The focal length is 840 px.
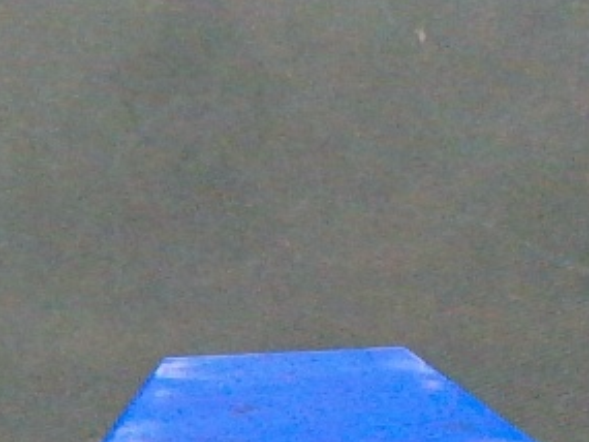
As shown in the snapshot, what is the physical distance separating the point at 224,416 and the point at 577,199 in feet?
1.114

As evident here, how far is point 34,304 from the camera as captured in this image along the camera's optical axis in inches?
16.60

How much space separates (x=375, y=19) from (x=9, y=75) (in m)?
0.224

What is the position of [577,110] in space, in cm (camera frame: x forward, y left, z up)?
(42.7, -13.7, 5.3)

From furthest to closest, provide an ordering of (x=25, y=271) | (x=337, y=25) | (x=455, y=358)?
(x=337, y=25)
(x=25, y=271)
(x=455, y=358)

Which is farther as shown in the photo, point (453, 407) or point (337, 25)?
point (337, 25)

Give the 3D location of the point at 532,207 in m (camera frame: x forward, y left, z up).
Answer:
(0.401, -0.110, 0.005)

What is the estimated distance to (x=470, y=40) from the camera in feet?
1.529

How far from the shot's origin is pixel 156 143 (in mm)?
466

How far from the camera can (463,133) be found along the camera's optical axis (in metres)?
0.433

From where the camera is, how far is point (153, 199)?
0.445 meters

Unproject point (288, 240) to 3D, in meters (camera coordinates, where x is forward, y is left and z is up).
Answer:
(0.416, 0.003, -0.010)

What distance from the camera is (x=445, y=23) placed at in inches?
18.75

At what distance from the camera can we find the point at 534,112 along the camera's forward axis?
1.416 feet

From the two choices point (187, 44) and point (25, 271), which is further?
point (187, 44)

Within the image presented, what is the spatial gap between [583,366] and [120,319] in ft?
0.701

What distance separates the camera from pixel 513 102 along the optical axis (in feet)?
1.434

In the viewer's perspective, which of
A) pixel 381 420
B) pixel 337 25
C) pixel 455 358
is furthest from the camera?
pixel 337 25

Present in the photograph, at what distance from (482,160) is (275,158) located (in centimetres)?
10.4

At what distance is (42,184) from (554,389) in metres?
0.288

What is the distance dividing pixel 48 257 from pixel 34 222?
0.026m

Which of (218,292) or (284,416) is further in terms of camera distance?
(218,292)

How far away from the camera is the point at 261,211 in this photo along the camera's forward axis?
16.87 inches
